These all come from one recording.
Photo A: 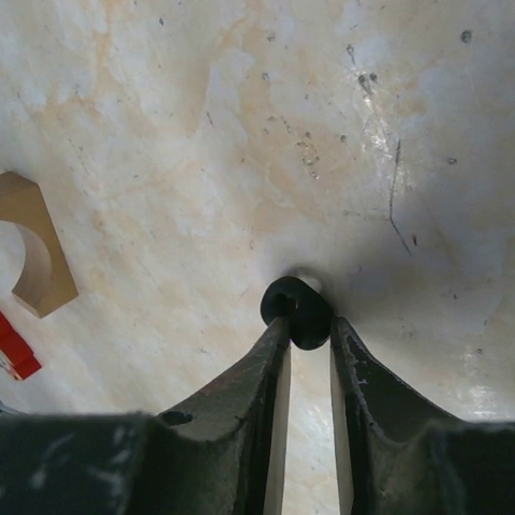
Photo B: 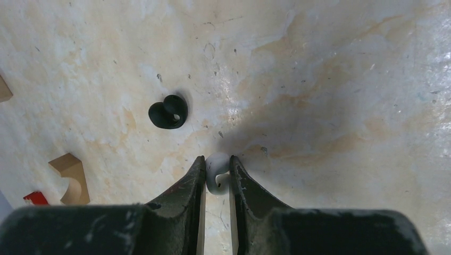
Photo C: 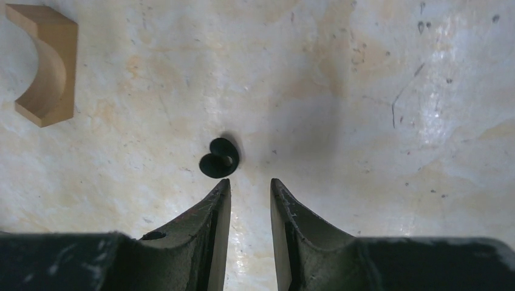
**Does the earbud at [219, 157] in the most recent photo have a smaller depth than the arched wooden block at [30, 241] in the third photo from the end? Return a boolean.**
True

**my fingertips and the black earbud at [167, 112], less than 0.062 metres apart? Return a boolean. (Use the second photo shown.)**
True

